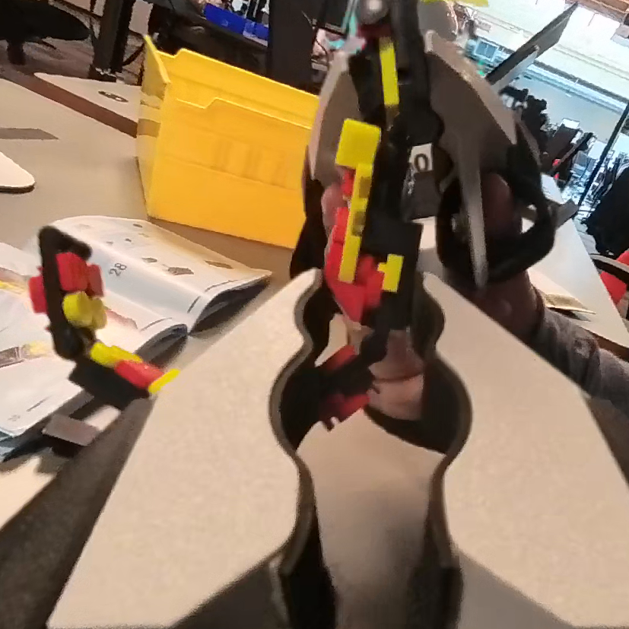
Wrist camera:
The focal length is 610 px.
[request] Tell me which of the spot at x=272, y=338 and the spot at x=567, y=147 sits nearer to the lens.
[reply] The spot at x=272, y=338
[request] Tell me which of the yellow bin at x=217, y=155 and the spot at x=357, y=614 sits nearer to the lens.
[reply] The spot at x=357, y=614
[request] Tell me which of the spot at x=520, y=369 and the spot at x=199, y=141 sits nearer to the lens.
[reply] The spot at x=520, y=369
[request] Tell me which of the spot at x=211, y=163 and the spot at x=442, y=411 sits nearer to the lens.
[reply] The spot at x=442, y=411
